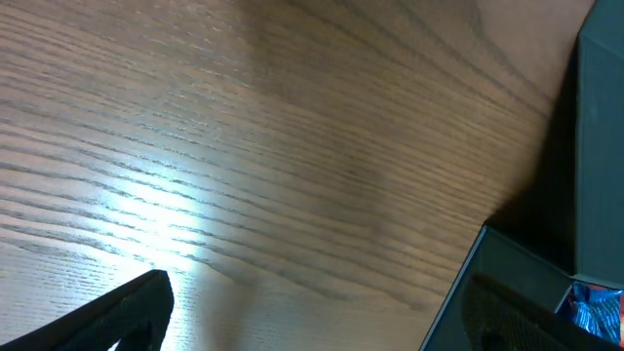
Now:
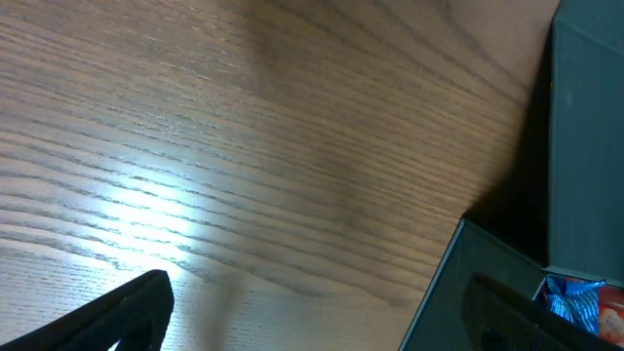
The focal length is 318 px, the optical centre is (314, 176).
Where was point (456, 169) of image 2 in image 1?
[480, 177]
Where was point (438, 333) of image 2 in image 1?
[459, 338]
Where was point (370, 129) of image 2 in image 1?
[400, 137]
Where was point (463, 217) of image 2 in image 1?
[485, 224]
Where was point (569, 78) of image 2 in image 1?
[595, 92]
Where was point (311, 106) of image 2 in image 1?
[345, 115]
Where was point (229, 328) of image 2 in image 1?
[256, 328]
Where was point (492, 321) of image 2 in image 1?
on the gripper
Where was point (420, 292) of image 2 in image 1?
[441, 297]
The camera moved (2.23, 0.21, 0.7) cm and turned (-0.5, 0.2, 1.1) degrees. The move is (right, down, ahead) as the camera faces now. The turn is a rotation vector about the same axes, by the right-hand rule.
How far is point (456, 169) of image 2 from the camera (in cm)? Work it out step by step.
Same point in image 1: (480, 177)
Lens distortion: small
With the camera's turn undone = (480, 177) rotated by (0.5, -0.2, -1.1) degrees = (479, 171)
Shift in x = 479 - 456 = 23 px
Pixels from centre = 479 - 314 = 165 px
Depth = (focal length * move right - pixels from centre * move ahead) / shift = (318 * 2.23 - 165 * 0.7) / 23 = (709.14 - 115.5) / 23 = 593.64 / 23 = 25.8 cm
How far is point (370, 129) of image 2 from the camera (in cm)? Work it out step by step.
Same point in image 1: (400, 137)
Lens distortion: small
With the camera's turn undone = (400, 137) rotated by (0.5, -0.2, -1.1) degrees = (398, 133)
Shift in x = 398 - 370 = 28 px
Pixels from centre = 398 - 314 = 84 px
Depth = (focal length * move right - pixels from centre * move ahead) / shift = (318 * 2.23 - 84 * 0.7) / 28 = (709.14 - 58.8) / 28 = 650.34 / 28 = 23.2 cm
